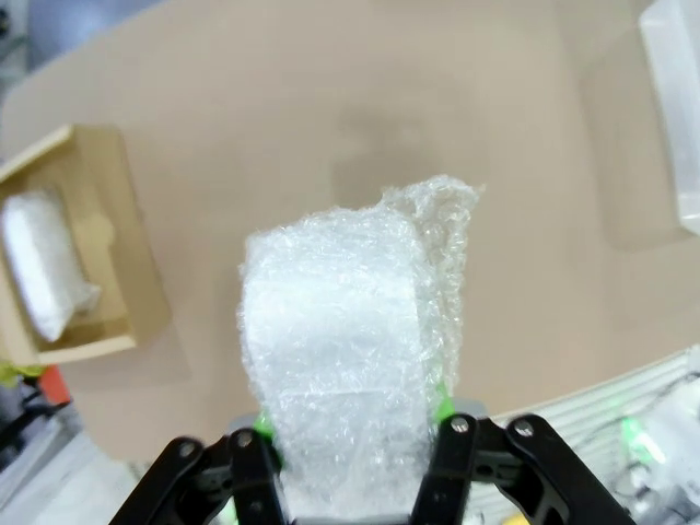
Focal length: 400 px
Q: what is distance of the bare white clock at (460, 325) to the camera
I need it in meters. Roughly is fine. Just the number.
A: no bare white clock in view
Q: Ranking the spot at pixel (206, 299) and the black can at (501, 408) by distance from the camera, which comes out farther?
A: not in the image
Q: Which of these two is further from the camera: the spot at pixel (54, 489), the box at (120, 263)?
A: spot at pixel (54, 489)
